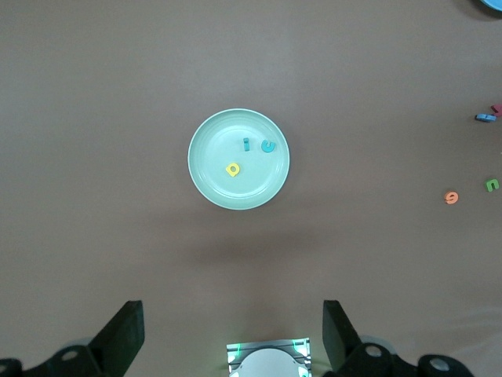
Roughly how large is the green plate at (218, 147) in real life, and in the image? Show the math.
True size ≈ 19.7 cm
Opposite edges: (187, 159), (289, 159)
Size in pixels = 289 − 187 = 102 px
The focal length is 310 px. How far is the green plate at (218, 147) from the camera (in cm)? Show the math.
Distance from the camera = focal length × true size / size in pixels = 310 × 19.7 / 102 = 59.9 cm
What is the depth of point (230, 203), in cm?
61.8
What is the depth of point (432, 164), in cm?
62.8
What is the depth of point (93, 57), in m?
0.573
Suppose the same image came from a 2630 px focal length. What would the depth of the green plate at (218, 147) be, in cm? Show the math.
Distance from the camera = focal length × true size / size in pixels = 2630 × 19.7 / 102 = 508.0 cm
